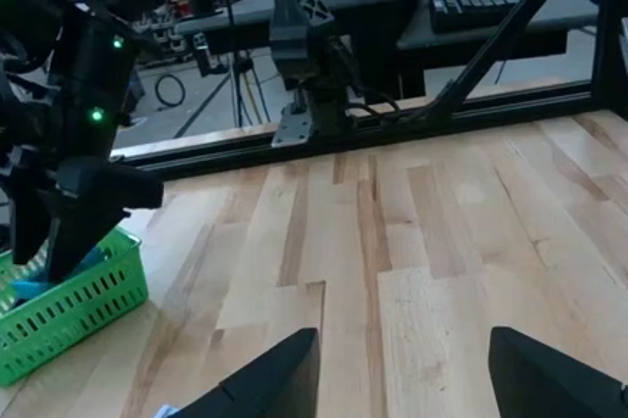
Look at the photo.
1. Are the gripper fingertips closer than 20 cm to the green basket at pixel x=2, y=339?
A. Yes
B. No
B. No
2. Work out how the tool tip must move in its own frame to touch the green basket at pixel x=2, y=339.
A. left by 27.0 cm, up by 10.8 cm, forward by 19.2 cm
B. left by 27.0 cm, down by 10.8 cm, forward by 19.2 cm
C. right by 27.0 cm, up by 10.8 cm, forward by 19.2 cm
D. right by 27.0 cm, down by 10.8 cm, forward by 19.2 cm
B. left by 27.0 cm, down by 10.8 cm, forward by 19.2 cm
